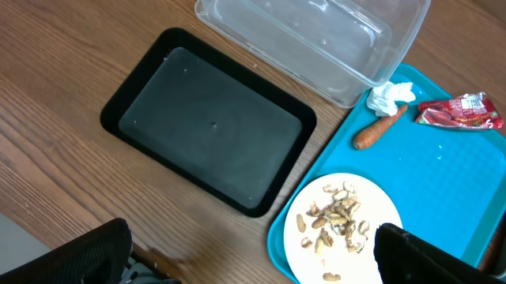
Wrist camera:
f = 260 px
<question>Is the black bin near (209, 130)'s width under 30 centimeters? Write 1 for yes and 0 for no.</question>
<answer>1</answer>
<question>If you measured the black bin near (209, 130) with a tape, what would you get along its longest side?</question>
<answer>27.8 centimeters.</answer>
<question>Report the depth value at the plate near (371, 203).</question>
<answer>39.9 centimeters.</answer>
